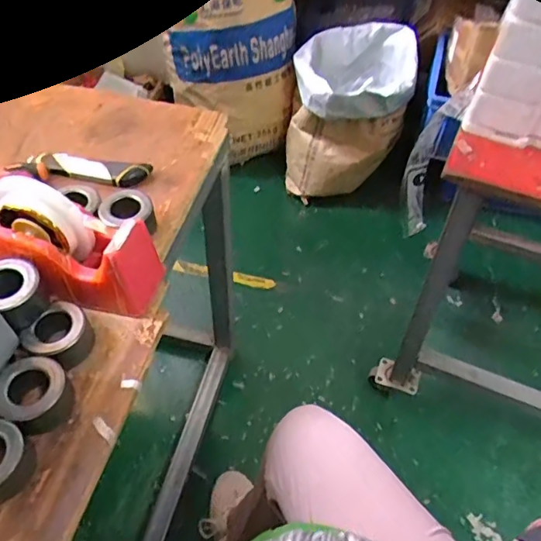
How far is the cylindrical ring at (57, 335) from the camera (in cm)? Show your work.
Edge pixels: (29, 353), (79, 307)
True span ≈ 6.7 cm
Apparent span = √((79 - 29)² + (353 - 307)²) = 68 px
Focal length ≈ 510 px
Distance = focal length · true span / apparent span = 510 · 6.7 / 68 = 50.2 cm
